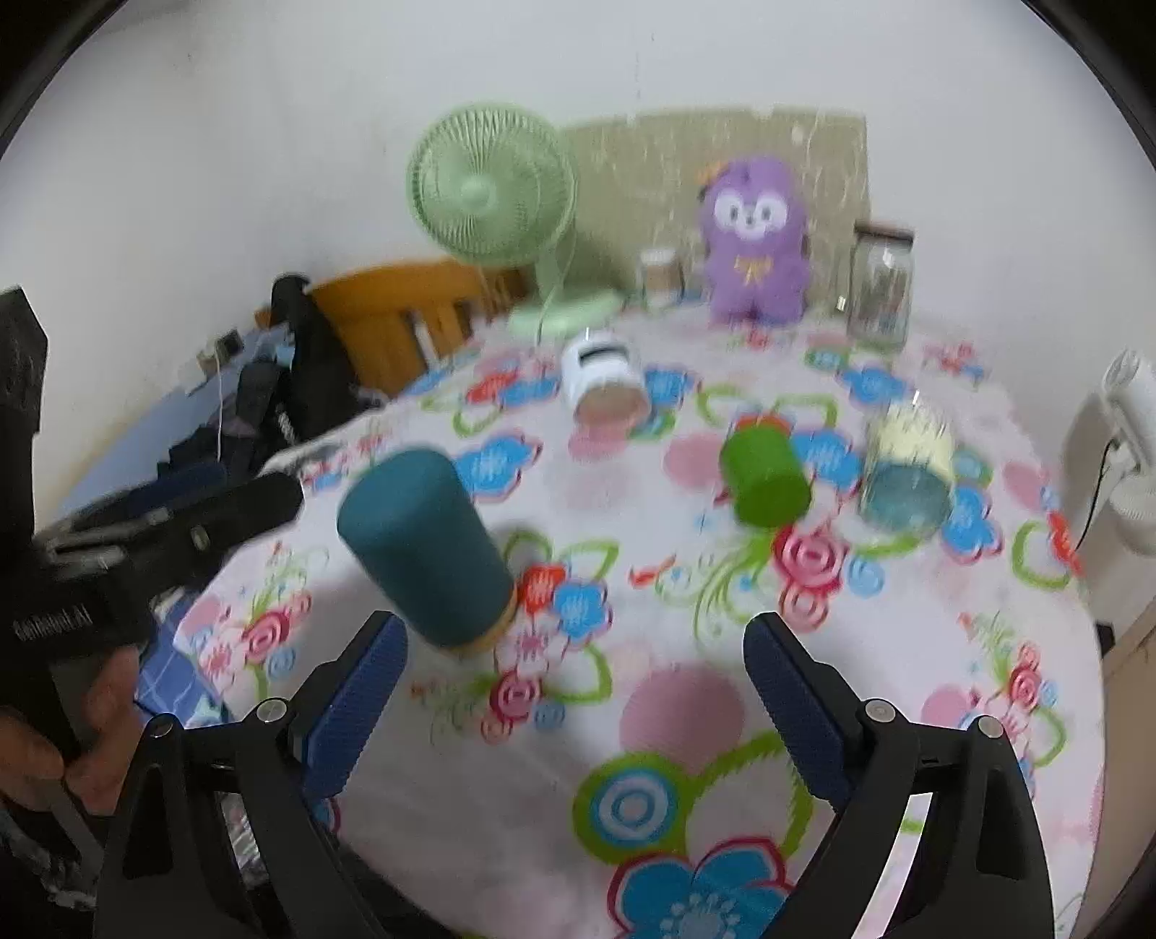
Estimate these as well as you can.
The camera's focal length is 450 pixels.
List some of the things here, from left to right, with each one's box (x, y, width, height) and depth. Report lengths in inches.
1. black bag: [270, 274, 93, 169]; 35.5 in
2. wooden chair: [310, 259, 216, 137]; 33.5 in
3. green fan: [407, 105, 216, 234]; 15.8 in
4. small white jar: [561, 331, 90, 99]; 12.9 in
5. small white jar: [637, 248, 47, 64]; 22.2 in
6. purple plush toy: [701, 157, 109, 168]; 16.7 in
7. green cup: [720, 425, 91, 103]; 9.2 in
8. glass jar: [847, 222, 67, 130]; 13.2 in
9. glass jar: [860, 392, 94, 148]; 7.8 in

